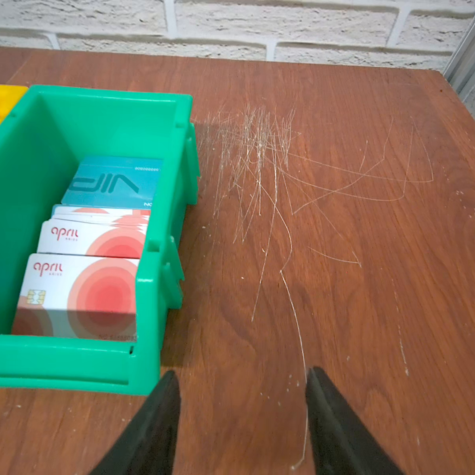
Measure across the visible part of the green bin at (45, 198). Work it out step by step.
True size ≈ 18.8 cm
Opposite edges: (33, 387), (53, 86)
Size in the image = √((53 - 33)² + (387 - 86)²) = 302 px
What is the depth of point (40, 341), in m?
0.13
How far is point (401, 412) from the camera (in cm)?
16.5
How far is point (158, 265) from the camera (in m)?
0.13
